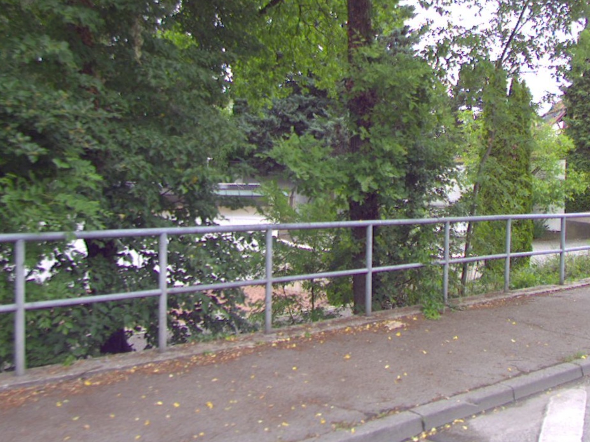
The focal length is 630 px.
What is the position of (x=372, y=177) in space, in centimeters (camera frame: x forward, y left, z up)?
(676, -83, 46)

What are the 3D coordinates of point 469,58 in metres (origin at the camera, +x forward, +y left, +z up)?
(7.42, -2.08, 1.86)

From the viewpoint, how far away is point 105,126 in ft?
18.8

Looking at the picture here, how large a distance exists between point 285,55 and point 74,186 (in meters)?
6.67

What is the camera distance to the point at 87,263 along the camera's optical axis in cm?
561

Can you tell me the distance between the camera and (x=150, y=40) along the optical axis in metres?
6.43

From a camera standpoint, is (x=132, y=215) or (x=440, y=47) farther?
(x=440, y=47)

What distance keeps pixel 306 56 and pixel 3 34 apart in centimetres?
595

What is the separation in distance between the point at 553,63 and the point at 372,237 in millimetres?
4010

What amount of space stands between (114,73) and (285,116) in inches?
794

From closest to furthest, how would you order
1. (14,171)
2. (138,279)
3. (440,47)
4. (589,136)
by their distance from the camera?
(14,171), (138,279), (440,47), (589,136)

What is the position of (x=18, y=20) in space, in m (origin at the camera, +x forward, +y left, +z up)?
(5.73, 2.55, 1.79)

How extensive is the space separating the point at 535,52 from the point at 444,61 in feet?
5.67

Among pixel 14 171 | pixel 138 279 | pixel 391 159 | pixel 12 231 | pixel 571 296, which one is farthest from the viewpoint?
pixel 571 296

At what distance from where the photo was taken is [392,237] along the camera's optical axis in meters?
7.85

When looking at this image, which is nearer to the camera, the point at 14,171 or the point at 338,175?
the point at 14,171

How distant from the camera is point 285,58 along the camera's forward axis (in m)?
11.1

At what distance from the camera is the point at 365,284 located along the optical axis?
8.02 metres

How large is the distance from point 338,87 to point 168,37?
211 cm

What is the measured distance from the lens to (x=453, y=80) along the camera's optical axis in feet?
23.4

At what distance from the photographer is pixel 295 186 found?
271 inches

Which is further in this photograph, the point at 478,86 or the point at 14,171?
the point at 478,86

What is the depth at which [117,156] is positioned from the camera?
5777mm
